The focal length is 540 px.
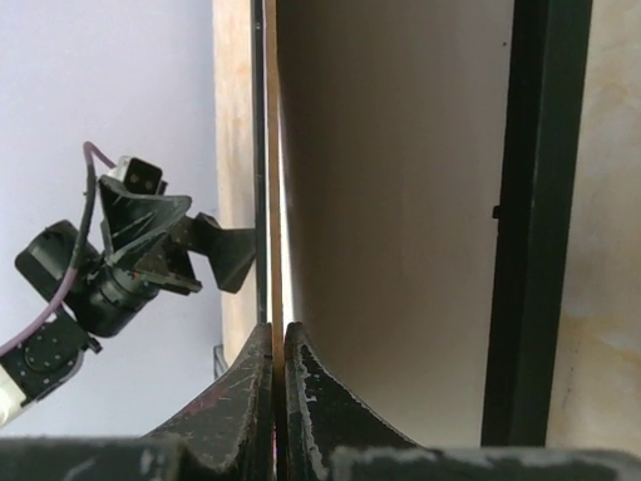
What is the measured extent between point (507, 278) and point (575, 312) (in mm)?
32

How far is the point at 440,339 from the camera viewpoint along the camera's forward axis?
0.801ft

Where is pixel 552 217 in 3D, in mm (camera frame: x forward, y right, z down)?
(178, 75, -7)

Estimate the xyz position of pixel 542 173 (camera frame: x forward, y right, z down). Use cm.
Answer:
(17.8, 7.1, -2.1)

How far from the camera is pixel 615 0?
0.494ft

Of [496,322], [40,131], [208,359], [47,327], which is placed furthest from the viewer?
[208,359]

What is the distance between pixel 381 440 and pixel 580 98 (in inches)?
5.16

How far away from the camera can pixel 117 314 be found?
523 millimetres

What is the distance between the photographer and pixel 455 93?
227 mm

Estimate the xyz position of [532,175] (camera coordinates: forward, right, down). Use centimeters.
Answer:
(18.2, 6.9, -2.1)

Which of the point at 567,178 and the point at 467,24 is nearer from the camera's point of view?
the point at 567,178

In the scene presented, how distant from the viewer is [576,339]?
0.17m

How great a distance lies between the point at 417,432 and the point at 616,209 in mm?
154

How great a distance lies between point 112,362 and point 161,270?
373mm

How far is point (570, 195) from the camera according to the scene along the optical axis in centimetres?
17.1

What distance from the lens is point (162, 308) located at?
2.574 feet

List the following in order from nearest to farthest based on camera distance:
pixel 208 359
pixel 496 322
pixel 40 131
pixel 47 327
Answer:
1. pixel 496 322
2. pixel 47 327
3. pixel 40 131
4. pixel 208 359

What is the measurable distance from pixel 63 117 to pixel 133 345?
331mm

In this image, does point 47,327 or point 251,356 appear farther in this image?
point 47,327

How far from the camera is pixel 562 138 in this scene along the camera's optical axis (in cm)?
17.0

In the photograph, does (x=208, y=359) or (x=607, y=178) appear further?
(x=208, y=359)

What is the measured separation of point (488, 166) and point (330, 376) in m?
0.13

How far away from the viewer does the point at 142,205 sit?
18.00 inches
